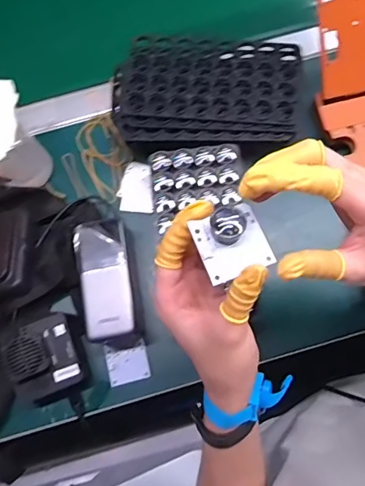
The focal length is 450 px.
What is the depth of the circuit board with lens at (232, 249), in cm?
29.2
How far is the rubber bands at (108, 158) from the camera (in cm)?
57.3
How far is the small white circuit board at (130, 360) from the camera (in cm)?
51.7
